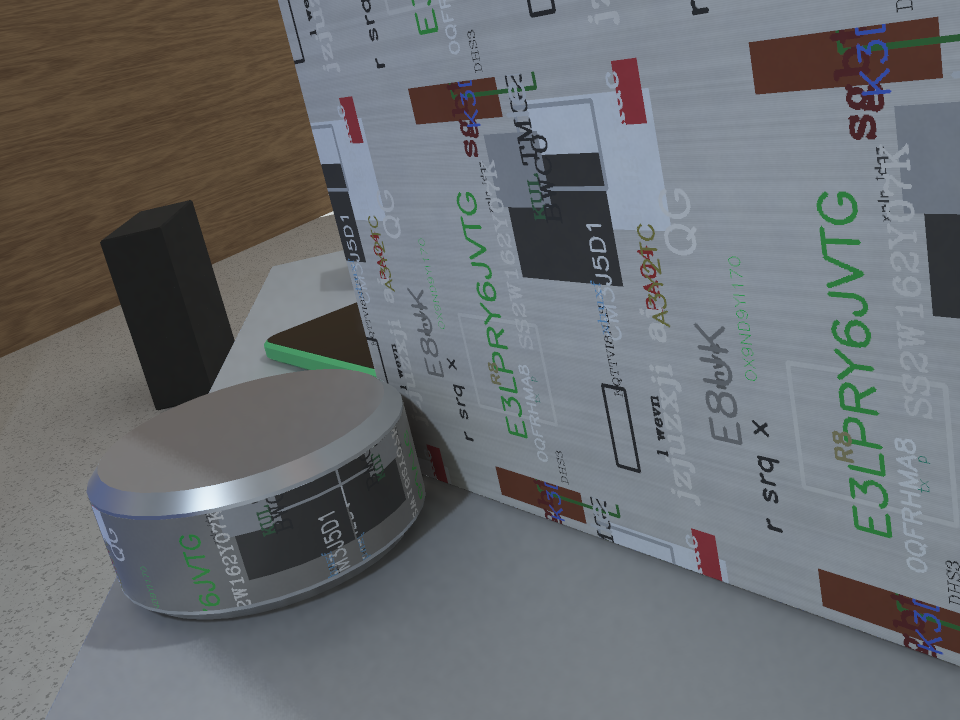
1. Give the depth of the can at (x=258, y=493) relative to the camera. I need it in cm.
Around 24.8 centimetres
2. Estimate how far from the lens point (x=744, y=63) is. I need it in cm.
Around 17.7 centimetres
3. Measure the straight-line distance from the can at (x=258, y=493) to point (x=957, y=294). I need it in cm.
Around 15.5 centimetres
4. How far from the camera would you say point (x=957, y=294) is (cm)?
Around 16.2 centimetres
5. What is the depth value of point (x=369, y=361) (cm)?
Around 40.7 centimetres
